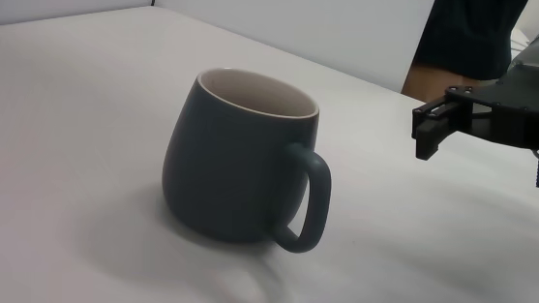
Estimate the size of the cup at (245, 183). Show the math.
Physical size ≈ 12.0 cm
Edge pixels: (237, 243), (262, 74)
Apparent size = sqrt((262 - 237)^2 + (243 - 74)^2) = 171 px
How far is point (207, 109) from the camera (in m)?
0.35
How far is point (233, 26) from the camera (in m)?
0.89
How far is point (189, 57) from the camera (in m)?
0.71
